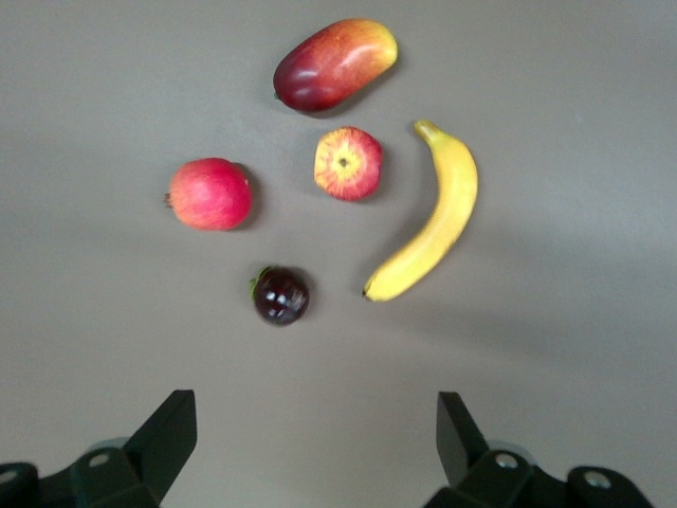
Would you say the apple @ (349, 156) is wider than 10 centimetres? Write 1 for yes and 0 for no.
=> 0
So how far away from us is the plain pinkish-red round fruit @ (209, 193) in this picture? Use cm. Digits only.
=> 38.9
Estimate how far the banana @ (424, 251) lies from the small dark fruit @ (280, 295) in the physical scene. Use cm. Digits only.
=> 15.2
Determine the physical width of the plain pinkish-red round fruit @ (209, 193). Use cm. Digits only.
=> 8.0
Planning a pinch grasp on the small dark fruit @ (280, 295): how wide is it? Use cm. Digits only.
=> 6.2
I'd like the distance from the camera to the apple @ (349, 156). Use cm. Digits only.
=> 37.3
